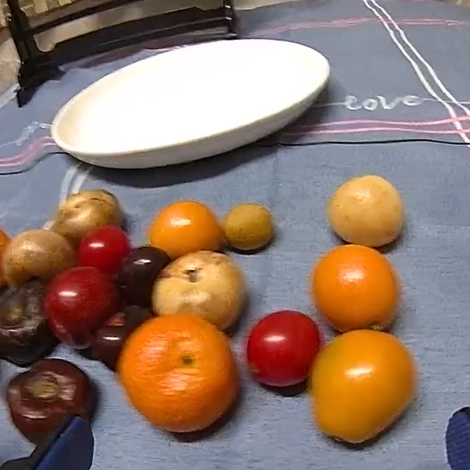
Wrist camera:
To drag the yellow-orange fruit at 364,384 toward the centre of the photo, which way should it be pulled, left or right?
Left
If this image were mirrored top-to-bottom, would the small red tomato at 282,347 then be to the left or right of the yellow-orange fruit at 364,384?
Left
